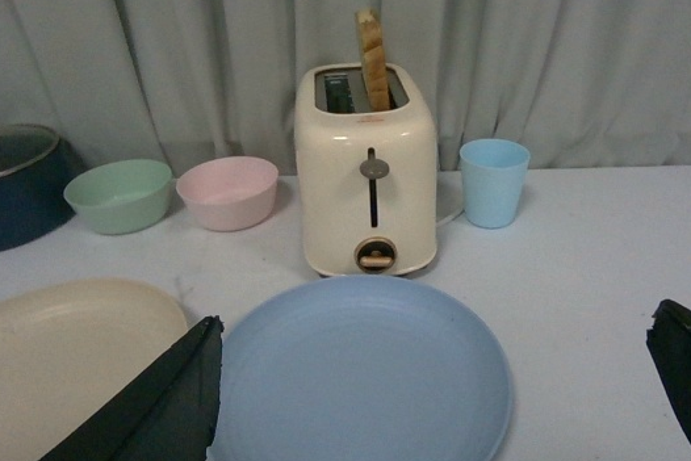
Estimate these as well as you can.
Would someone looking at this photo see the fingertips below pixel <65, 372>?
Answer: no
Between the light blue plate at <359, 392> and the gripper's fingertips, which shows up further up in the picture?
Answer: the gripper's fingertips
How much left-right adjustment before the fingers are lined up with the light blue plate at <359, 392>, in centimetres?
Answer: left by 1.9
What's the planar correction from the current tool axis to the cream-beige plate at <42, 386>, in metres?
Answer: left by 0.275 / down by 0.269
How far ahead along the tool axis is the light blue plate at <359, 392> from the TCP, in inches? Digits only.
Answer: 8.0
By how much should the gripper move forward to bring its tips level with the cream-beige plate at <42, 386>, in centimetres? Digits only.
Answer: 21.0
